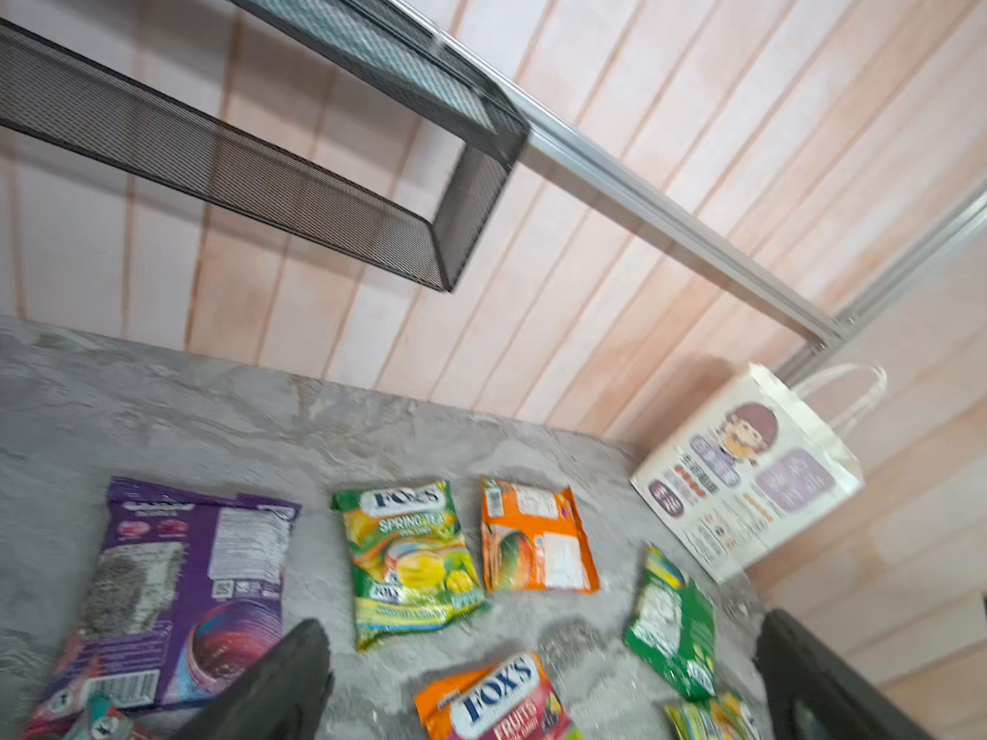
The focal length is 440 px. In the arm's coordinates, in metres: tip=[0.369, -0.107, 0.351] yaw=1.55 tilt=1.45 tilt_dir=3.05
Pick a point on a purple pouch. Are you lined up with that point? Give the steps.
Purple pouch: at (181, 588)
Going straight down, the gripper lands: below the picture
Offset right in the picture ≈ -0.125 m
Offset up in the picture ≈ 0.132 m
Picture right, in the arm's axes = (cos(yaw), sin(yaw)) = (cos(1.55), sin(1.55)) = (0.021, 1.000)
Picture up, in the arm's axes = (-sin(yaw), cos(yaw)) = (-1.000, 0.021)
Move = offset right × picture right + offset up × picture up = -0.125 × (0.021, 1.000) + 0.132 × (-1.000, 0.021) = (-0.135, -0.122) m
Target = tip + move = (0.369, -0.107) + (-0.135, -0.122) = (0.234, -0.229) m
Length of the move = √((-0.135)² + (-0.122)²) = 0.182 m
Lined up (within 0.02 m)? 0.182 ≥ 0.02, so no
